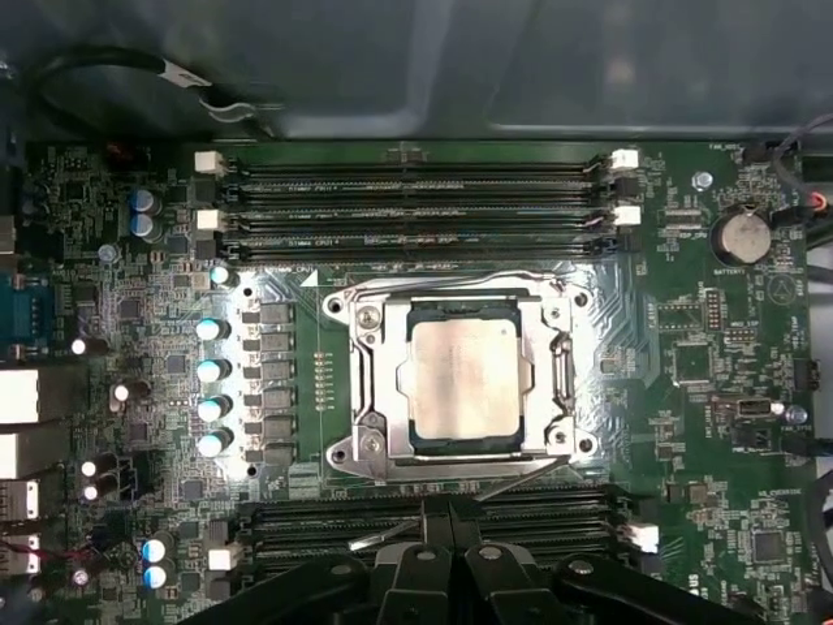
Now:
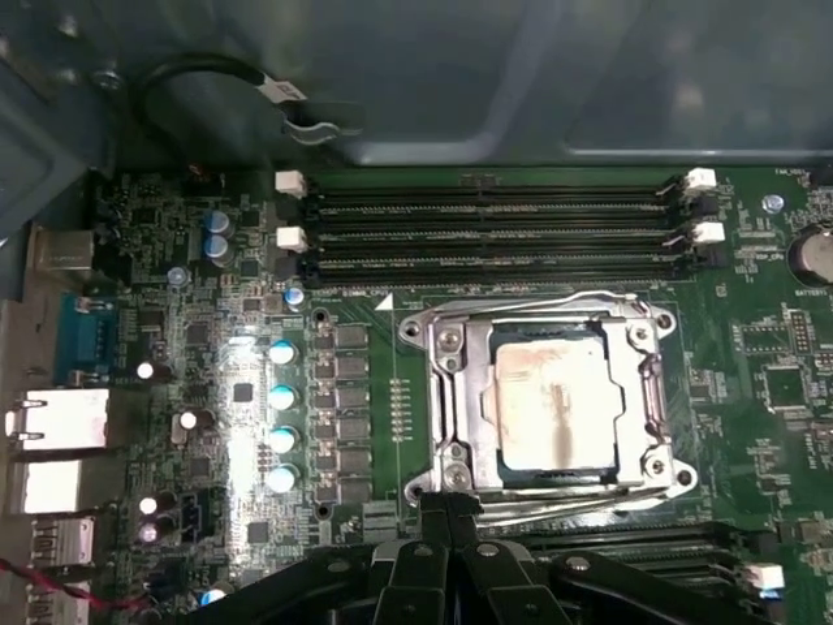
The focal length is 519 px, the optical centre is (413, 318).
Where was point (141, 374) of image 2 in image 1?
[75, 350]
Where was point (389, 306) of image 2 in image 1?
[314, 283]
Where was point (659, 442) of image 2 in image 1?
[564, 413]
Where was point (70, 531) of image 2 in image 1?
[18, 492]
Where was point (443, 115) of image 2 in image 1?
[359, 95]
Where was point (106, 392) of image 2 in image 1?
[35, 373]
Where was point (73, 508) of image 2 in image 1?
[14, 475]
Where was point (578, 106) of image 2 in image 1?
[494, 89]
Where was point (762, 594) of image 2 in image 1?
[643, 549]
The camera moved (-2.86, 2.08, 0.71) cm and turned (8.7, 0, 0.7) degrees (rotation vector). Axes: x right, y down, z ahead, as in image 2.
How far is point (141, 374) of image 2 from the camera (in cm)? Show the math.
In image 1: (75, 350)
Lens distortion: small
Corrected for the turn = (75, 350) rotated by (-8.7, 0, -0.7) degrees = (69, 435)
Shift in x = 69 - 141 = -72 px
Pixels from centre = 69 - 413 = -344 px
Depth = (focal length · move right - pixels from centre · move ahead) / shift = (519 · (-2.86) - (-344) · 0.71) / (-72) = (-1484.34 - (-244.24)) / (-72) = -1240.1 / (-72) = 17.2 cm
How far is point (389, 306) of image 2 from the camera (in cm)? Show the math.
In image 1: (314, 283)
Lens distortion: small
Corrected for the turn = (314, 283) rotated by (-8.7, 0, -0.7) degrees = (314, 363)
Shift in x = 314 - 389 = -75 px
Pixels from centre = 314 - 413 = -99 px
Depth = (focal length · move right - pixels from centre · move ahead) / shift = (519 · (-2.86) - (-99) · 0.71) / (-75) = (-1484.34 - (-70.29)) / (-75) = -1414.05 / (-75) = 18.9 cm
